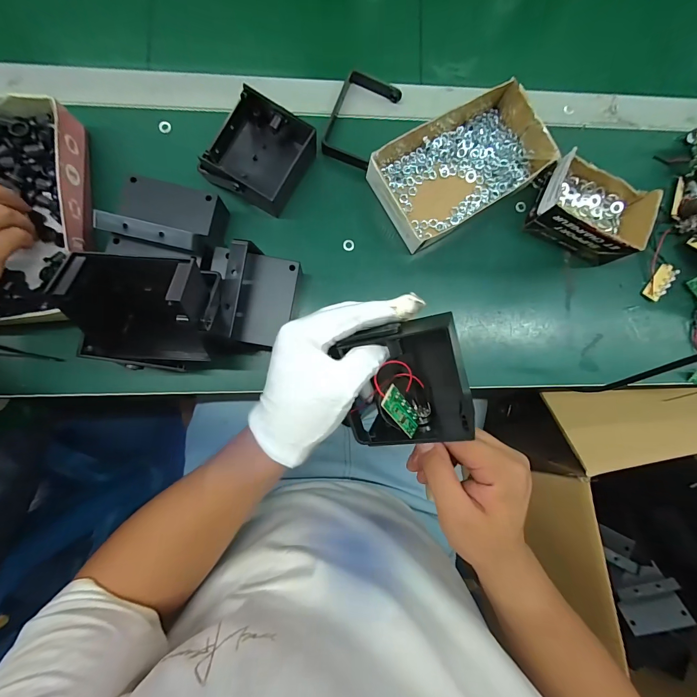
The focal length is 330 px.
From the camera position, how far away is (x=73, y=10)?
1.874 feet

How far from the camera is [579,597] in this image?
384 mm

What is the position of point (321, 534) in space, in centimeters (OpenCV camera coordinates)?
(-2.7, 18.6, 32.9)

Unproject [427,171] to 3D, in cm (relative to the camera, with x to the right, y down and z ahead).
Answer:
(8.7, -19.4, 36.2)

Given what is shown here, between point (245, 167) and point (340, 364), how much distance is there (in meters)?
0.256

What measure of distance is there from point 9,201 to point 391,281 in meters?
0.359

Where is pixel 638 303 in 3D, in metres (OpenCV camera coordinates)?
(0.328, -0.051, 0.373)

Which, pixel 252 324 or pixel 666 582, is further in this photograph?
pixel 666 582

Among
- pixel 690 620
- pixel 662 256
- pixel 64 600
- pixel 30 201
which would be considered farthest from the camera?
pixel 690 620

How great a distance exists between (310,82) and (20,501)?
76.2 cm

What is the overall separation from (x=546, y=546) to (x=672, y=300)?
1.063ft

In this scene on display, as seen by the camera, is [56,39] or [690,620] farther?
[56,39]

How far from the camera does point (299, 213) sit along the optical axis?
14.03 inches

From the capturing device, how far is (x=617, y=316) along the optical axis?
1.223 feet

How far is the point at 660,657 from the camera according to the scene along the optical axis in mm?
620

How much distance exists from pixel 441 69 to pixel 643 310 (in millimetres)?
359

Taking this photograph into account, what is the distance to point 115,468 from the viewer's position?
911 millimetres

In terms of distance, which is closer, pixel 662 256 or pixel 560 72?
pixel 662 256

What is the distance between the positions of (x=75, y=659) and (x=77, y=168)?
39.1 cm

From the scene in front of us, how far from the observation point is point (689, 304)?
376 mm

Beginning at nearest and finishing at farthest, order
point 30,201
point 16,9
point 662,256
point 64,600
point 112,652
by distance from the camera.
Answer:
point 112,652, point 64,600, point 30,201, point 662,256, point 16,9

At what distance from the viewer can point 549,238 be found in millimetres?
370

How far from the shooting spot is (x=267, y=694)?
0.182m
